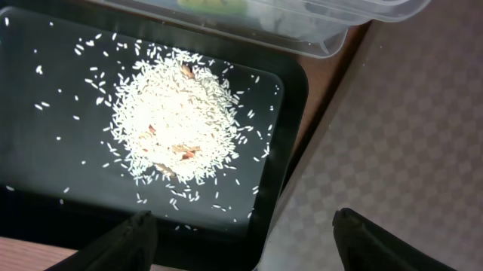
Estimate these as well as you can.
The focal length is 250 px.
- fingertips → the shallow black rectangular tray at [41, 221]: 21.9 centimetres.
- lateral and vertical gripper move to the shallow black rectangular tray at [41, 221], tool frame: Left by 17.9 centimetres and down by 9.0 centimetres.
